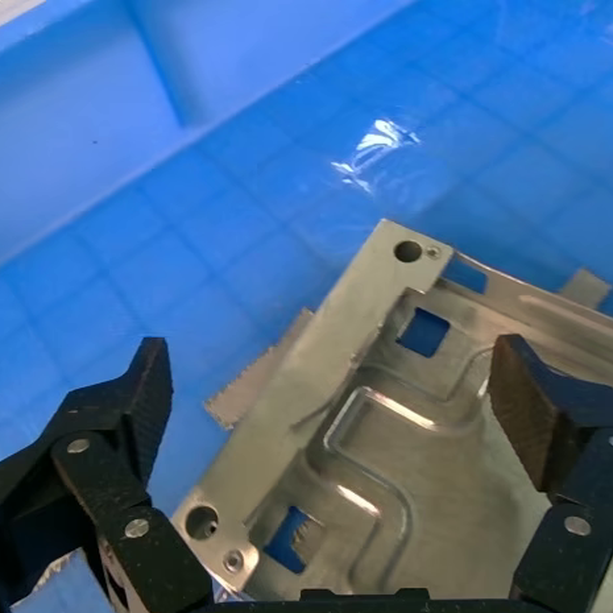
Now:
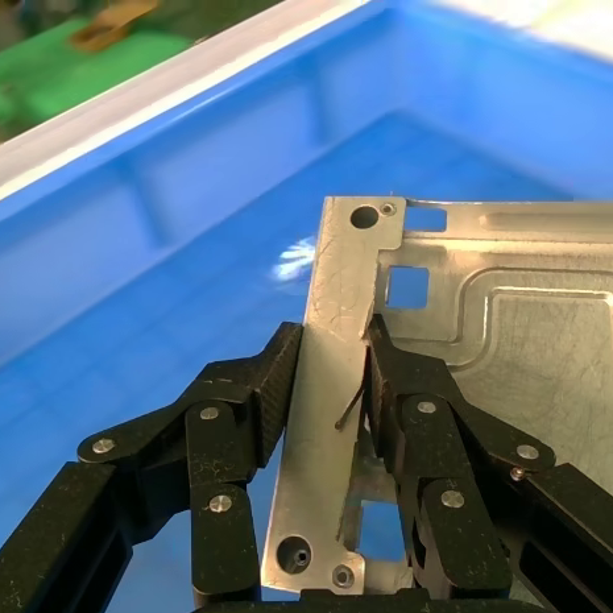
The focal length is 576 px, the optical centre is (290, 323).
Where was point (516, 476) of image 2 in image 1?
on the gripper
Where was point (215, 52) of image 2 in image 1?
out of view
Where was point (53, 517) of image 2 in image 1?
on the gripper
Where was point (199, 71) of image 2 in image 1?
out of view
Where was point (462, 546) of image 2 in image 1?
on the gripper
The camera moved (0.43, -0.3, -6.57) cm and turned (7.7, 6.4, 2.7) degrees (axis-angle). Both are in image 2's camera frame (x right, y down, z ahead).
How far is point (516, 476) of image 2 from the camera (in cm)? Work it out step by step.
Match in image 1: it moves with the camera, so can't triangulate
Depth by eye ≈ 10.2 cm
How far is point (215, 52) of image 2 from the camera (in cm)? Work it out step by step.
Match in image 1: out of view, so can't triangulate
Depth by eye ≈ 45.5 cm
